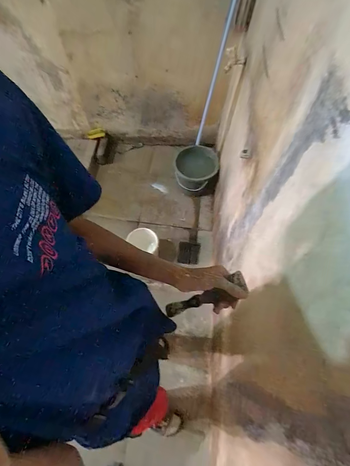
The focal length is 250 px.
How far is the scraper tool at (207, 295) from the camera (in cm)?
51.4
